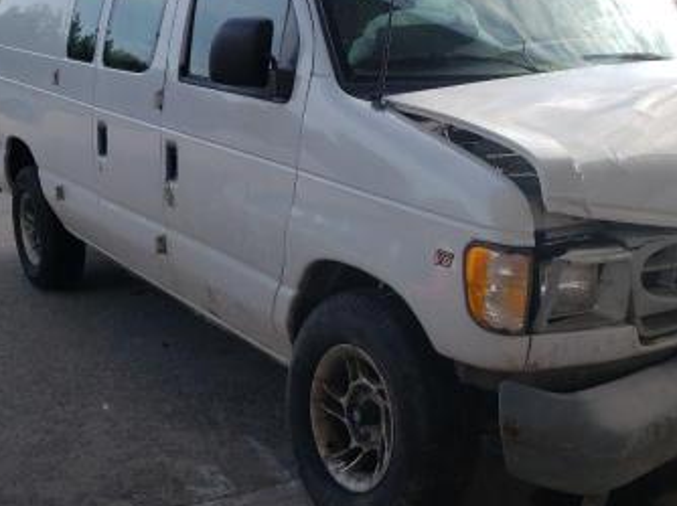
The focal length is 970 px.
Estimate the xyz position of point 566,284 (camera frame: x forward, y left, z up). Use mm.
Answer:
(2647, -630, -86)

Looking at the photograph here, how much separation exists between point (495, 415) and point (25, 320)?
3540mm

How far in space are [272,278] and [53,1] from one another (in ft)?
9.56

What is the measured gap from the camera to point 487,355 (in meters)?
2.67

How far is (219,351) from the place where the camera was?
5.14 meters

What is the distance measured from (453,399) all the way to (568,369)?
1.24 ft

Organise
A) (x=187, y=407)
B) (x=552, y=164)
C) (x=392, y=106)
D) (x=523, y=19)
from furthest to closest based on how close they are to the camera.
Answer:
(x=187, y=407) → (x=523, y=19) → (x=392, y=106) → (x=552, y=164)

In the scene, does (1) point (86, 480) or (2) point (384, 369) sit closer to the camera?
(2) point (384, 369)

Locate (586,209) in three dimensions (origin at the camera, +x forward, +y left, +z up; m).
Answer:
(2.58, -0.67, 0.12)

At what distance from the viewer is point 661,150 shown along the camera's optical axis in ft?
8.89

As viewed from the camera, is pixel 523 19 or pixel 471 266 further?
pixel 523 19

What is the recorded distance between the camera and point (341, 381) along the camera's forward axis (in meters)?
3.36

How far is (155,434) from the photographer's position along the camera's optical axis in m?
4.21

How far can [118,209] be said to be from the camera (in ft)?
15.8

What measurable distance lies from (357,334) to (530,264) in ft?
2.29

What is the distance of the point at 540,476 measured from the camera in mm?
2628

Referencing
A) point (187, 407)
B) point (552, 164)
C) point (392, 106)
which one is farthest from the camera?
point (187, 407)

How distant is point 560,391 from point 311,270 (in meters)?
1.02

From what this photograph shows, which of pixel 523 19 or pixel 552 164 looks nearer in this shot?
pixel 552 164

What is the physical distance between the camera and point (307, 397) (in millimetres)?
3392

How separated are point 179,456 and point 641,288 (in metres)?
2.11

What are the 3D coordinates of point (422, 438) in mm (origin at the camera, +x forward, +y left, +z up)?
(2914, -254, -556)

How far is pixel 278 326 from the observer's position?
3600 millimetres
